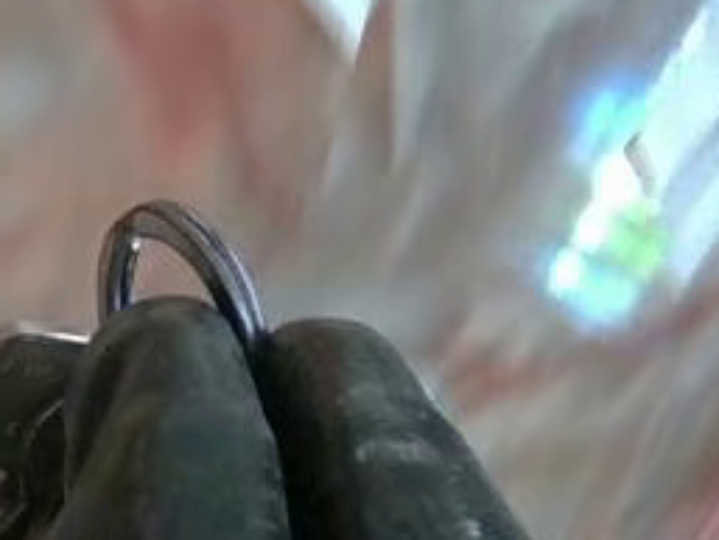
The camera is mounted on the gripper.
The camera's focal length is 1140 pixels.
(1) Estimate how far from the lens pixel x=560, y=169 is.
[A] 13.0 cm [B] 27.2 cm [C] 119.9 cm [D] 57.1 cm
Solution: B
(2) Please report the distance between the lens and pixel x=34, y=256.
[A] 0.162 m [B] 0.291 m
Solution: A
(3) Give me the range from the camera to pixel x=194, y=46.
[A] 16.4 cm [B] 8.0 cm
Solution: A
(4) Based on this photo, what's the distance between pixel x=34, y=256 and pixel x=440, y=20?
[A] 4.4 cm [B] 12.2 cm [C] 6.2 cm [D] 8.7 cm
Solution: D
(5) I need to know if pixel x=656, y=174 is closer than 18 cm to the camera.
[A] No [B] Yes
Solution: A
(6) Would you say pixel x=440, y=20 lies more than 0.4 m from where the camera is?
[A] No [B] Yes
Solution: A
